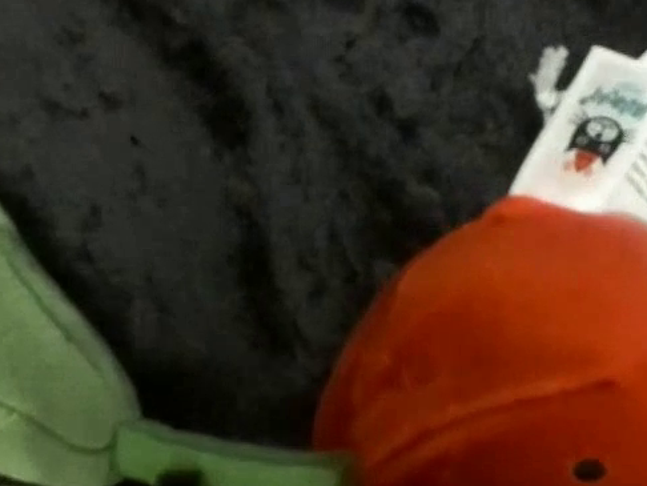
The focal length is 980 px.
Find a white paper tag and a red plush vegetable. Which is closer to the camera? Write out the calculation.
White paper tag: pixel (583, 151), depth ≈ 17.7 cm
Red plush vegetable: pixel (549, 397), depth ≈ 13.7 cm
Comparison: 13.7 < 17.7
Answer: red plush vegetable
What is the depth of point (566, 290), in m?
0.14
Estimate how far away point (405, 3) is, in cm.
17.3
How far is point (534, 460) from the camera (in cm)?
13.9
